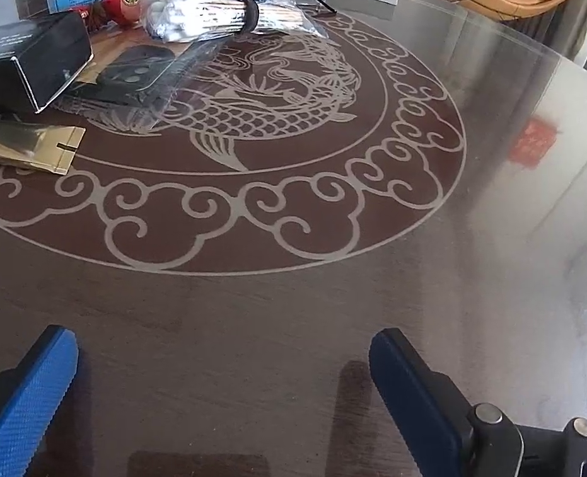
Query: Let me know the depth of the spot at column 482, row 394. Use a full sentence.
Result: The distance between the camera and the spot at column 482, row 394 comes out to 128 millimeters.
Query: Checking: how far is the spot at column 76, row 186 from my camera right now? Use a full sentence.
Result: The camera is separated from the spot at column 76, row 186 by 146 millimeters.
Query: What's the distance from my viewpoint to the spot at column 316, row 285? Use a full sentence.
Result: The spot at column 316, row 285 has a depth from the camera of 142 millimeters.
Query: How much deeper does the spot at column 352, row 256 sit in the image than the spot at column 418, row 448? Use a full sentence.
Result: The additional distance from the camera to the spot at column 352, row 256, beyond the spot at column 418, row 448, is 72 millimeters.
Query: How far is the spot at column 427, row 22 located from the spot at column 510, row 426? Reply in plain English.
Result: Straight-line distance, the spot at column 427, row 22 to the spot at column 510, row 426: 423 millimeters.
